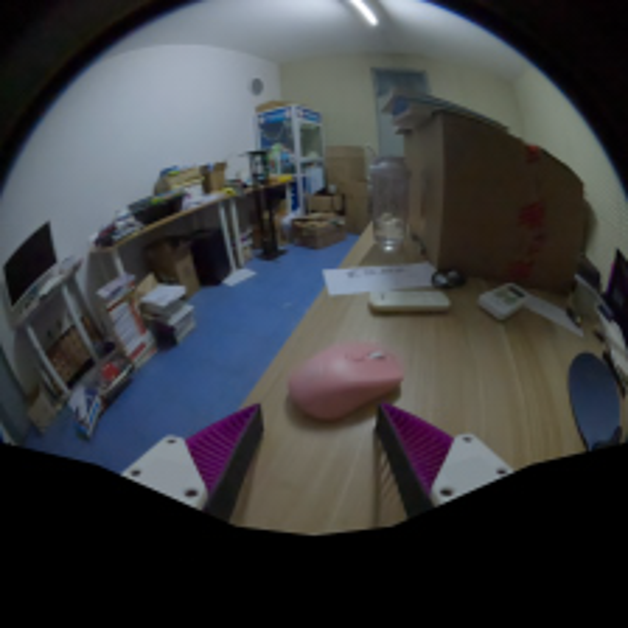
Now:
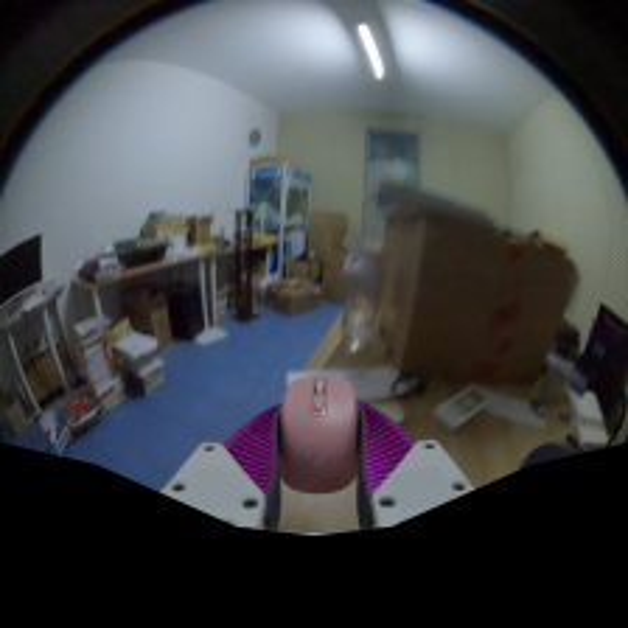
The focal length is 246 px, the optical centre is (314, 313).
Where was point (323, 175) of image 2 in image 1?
[334, 112]
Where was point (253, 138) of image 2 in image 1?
[256, 87]
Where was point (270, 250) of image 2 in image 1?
[289, 188]
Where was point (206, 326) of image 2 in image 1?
[232, 268]
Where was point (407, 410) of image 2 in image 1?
[451, 298]
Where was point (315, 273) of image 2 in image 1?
[337, 206]
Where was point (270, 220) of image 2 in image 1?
[285, 159]
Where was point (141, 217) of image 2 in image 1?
[152, 177]
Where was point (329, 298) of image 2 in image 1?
[354, 230]
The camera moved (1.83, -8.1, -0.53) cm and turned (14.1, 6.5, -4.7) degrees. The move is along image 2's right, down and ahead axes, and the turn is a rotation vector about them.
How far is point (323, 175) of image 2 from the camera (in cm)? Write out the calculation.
Same point in image 1: (334, 112)
Lens distortion: too large to triangulate
Estimated depth ≈ 355.0 cm
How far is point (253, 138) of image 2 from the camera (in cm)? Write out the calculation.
Same point in image 1: (256, 87)
Lens distortion: too large to triangulate
Estimated depth ≈ 295.9 cm
